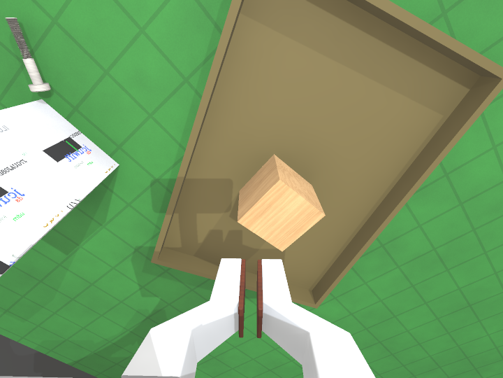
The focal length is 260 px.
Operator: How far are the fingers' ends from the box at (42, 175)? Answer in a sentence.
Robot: That's about 135 millimetres.
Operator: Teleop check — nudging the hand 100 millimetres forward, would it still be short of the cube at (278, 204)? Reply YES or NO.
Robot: NO.
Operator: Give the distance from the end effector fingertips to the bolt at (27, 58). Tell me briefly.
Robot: About 195 millimetres from the bolt at (27, 58).
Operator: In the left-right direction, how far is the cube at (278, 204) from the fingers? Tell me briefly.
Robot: About 18 millimetres right.
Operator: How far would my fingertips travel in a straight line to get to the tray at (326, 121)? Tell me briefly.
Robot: 125 millimetres away.
